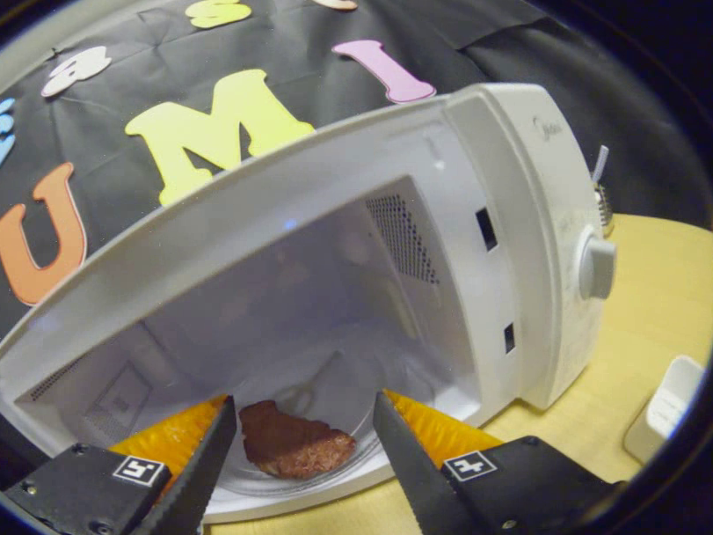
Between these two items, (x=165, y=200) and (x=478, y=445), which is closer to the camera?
(x=478, y=445)

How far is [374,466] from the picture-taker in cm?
15.4

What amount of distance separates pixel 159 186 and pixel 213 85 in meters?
0.323

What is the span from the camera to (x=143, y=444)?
62mm

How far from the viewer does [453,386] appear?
202 mm

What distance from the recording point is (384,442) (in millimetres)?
115

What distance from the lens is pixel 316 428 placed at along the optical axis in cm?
19.2

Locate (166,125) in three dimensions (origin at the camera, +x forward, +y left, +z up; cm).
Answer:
(42.4, 37.3, 36.1)

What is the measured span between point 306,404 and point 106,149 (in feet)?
2.057

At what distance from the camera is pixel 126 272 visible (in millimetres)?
71

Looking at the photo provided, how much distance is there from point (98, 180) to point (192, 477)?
578 millimetres

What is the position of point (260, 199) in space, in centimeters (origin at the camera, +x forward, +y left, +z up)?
(8.4, 3.0, 2.5)

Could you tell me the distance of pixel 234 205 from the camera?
82 millimetres

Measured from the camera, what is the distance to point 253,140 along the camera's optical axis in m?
0.503

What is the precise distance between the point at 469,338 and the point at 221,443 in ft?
0.491

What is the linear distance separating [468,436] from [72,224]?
2.135ft

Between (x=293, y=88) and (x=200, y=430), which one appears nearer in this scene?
(x=200, y=430)

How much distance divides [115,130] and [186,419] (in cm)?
64.6

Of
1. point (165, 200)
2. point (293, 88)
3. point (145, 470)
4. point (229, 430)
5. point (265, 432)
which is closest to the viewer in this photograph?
point (145, 470)

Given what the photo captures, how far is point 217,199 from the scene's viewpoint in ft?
0.259

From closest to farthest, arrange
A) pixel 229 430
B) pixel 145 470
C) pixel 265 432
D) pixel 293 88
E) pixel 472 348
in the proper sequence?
pixel 145 470, pixel 229 430, pixel 472 348, pixel 265 432, pixel 293 88

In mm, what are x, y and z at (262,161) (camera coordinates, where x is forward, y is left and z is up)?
(82, 29, 40)
